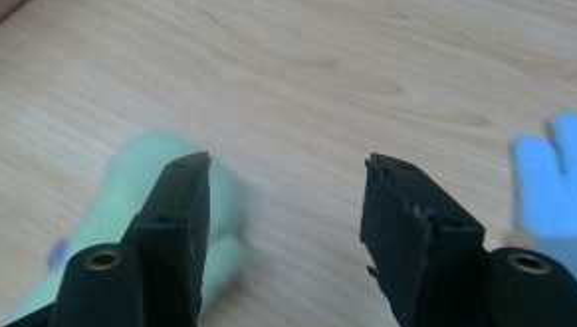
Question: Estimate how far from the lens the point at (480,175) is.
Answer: About 23.1 cm.

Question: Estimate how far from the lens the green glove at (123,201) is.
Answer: About 18.5 cm.

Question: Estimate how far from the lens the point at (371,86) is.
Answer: About 25.9 cm.

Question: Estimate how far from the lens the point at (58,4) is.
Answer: About 28.1 cm.

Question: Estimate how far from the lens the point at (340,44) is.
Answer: About 27.6 cm.

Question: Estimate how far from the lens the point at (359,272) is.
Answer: About 19.7 cm.

